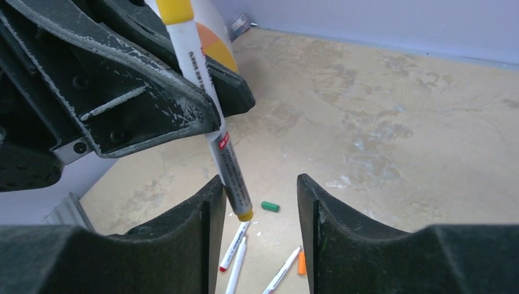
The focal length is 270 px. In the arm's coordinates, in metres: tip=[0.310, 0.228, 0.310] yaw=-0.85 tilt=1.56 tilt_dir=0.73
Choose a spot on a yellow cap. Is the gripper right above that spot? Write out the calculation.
Yellow cap: pixel (174, 13)
Spot straight below the gripper: (261, 178)
Error right in the image ~ 0.007 m (as if seen from straight overhead; perspective puts the point's pixel left of the landing spot)
Error up in the image ~ 0.007 m
Image right, in the arm's axes = (cos(yaw), sin(yaw)) = (cos(-0.85), sin(-0.85)) = (0.660, -0.751)
Image up, in the arm's axes = (-sin(yaw), cos(yaw)) = (0.751, 0.660)
Move = error right * image right + error up * image up = 0.007 * (0.660, -0.751) + 0.007 * (0.751, 0.660) = (0.010, -0.001) m
Goal = tip + move = (0.310, 0.228) + (0.010, -0.001) = (0.320, 0.227) m
Distance to move = sqrt(0.010**2 + (-0.001)**2) = 0.010 m
Lined up (within 0.02 m)? 0.010 < 0.02, so yes
